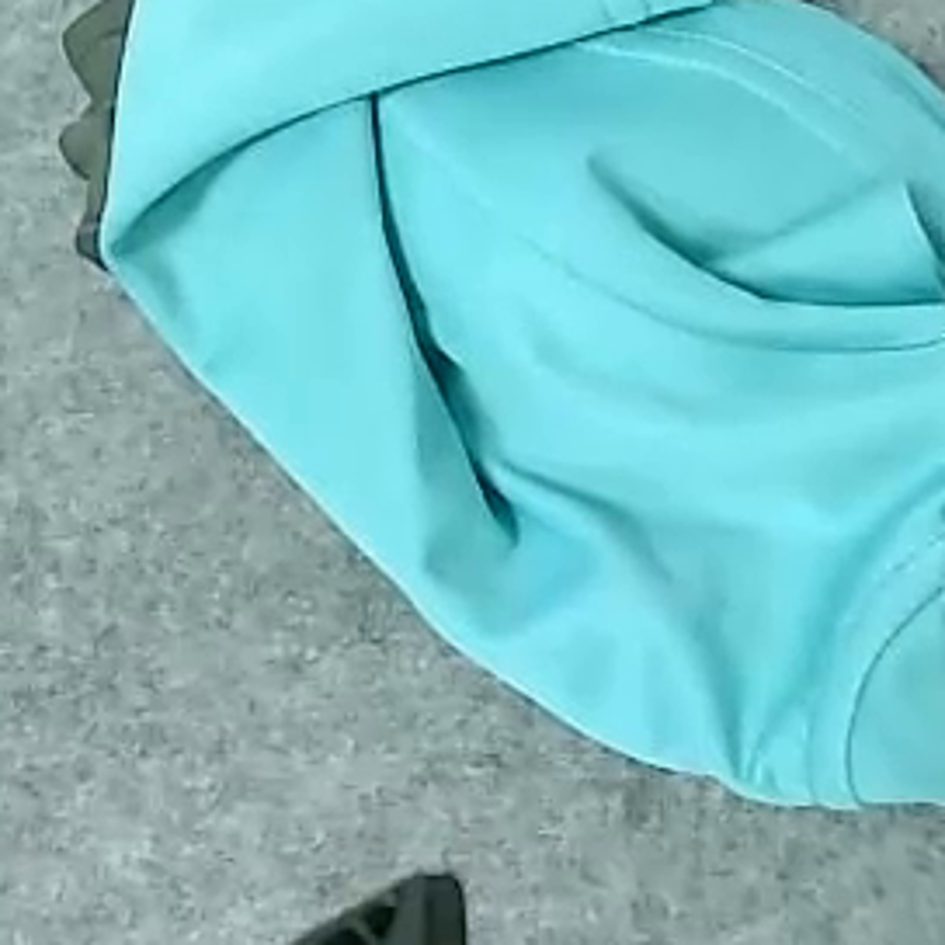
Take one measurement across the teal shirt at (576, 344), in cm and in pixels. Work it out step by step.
True span ≈ 13.6 cm
Opposite edges: (361, 547), (892, 47)
Span in the image = √((892 - 361)² + (547 - 47)²) = 729 px
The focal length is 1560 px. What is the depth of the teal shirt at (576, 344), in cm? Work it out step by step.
Depth = focal length × true span / span in the image = 1560 × 13.6 / 729 = 29.1 cm
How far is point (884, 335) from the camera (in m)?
0.28
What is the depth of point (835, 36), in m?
0.29
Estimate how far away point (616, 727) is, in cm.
28.3
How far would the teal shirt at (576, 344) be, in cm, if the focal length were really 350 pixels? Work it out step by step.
Depth = focal length × true span / span in the image = 350 × 13.6 / 729 = 6.5 cm
